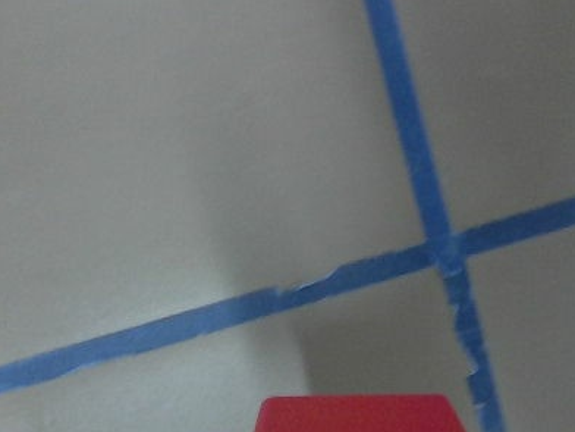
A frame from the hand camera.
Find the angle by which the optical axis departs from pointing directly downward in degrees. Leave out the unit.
3

